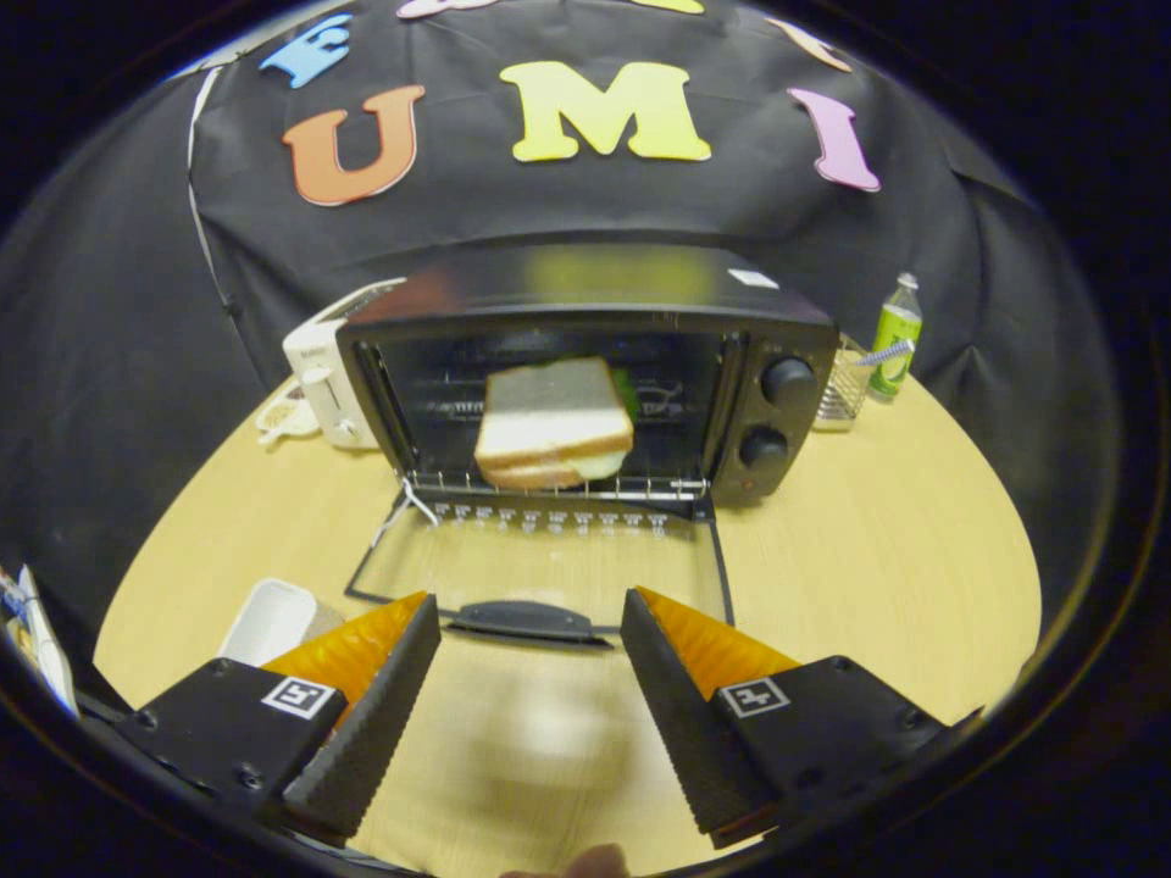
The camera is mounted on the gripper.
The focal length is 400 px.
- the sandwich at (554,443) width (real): 9cm
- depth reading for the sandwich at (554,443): 23cm
